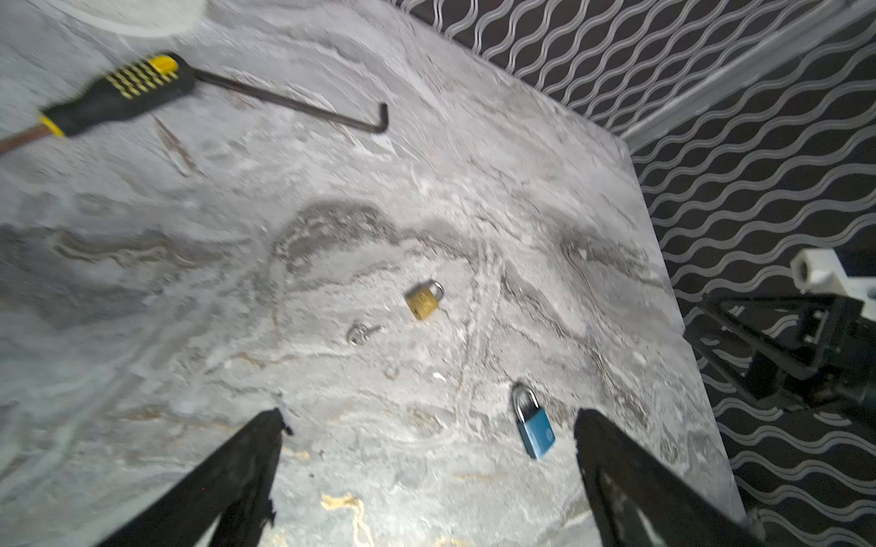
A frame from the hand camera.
If you pan a magnifier downward starting at the photo's top edge, which of the blue padlock @ column 534, row 424 or the black-and-yellow-handled screwdriver @ column 153, row 80 does it pass over first?
Answer: the black-and-yellow-handled screwdriver
Measuring in pixels up from the bottom edge of the photo, is the black-and-yellow-handled screwdriver @ column 153, row 80 at a greater height than the blue padlock @ column 534, row 424?
Answer: yes
If the black-and-yellow-handled screwdriver @ column 153, row 80 were shoved sideways into the blue padlock @ column 534, row 424, which side of the black-and-yellow-handled screwdriver @ column 153, row 80 would take the hit, left or right, as the camera sees it?
Answer: right
To put the blue padlock @ column 534, row 424 on the opposite side of the black-and-yellow-handled screwdriver @ column 153, row 80 in the camera's view, should it be moved left or right?
Answer: left
